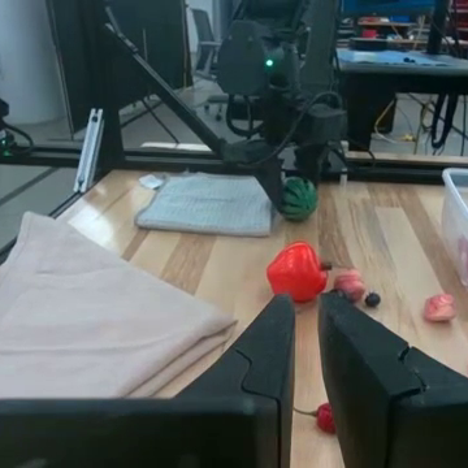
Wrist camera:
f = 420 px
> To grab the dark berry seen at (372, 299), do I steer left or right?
Right
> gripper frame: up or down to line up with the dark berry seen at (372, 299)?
Down
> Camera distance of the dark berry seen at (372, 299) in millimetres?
416 millimetres
